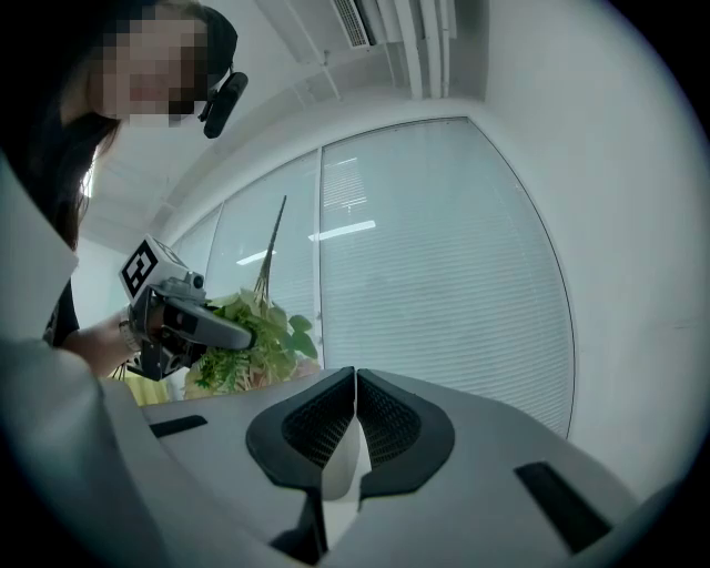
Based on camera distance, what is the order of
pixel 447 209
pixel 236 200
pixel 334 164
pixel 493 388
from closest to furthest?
pixel 493 388 → pixel 447 209 → pixel 334 164 → pixel 236 200

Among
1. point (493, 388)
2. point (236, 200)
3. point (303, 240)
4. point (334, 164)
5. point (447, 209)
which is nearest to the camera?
point (493, 388)

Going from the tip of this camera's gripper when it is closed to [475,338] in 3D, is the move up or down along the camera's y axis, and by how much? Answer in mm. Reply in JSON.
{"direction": "down", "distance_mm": 145}

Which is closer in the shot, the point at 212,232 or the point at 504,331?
the point at 504,331

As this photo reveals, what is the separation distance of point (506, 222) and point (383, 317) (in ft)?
2.229

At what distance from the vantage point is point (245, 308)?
0.154 m

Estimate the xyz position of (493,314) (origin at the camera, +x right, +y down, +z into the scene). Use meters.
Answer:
(0.504, 0.113, 0.507)

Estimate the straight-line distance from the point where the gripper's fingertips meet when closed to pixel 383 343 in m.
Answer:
0.542

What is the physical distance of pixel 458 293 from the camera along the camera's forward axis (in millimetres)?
566

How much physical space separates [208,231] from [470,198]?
2.002 meters

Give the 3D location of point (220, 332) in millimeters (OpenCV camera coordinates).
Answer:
(-126, 45, 128)

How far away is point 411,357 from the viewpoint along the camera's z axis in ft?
1.853

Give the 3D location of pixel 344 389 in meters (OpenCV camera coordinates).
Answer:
(-0.007, 0.065, 0.093)

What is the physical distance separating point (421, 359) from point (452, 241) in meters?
0.480

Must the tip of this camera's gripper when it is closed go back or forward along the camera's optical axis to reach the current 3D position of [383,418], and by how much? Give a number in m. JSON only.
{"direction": "back", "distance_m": 0.034}

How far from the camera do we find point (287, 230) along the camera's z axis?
0.889 metres

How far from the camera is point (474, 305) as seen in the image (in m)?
0.538

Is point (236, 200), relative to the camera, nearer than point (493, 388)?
No

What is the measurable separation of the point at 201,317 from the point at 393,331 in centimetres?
58.3

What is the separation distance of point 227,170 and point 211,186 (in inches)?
12.25

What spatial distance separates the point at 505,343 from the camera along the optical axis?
0.468m

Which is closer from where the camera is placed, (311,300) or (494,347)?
(494,347)

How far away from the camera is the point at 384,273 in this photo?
0.671m

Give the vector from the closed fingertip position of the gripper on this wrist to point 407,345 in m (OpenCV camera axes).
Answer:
(0.199, 0.175, 0.473)

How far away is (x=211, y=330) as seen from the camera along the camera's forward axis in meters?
0.125

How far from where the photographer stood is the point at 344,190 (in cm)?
84.2

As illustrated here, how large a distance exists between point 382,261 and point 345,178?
22.35 inches
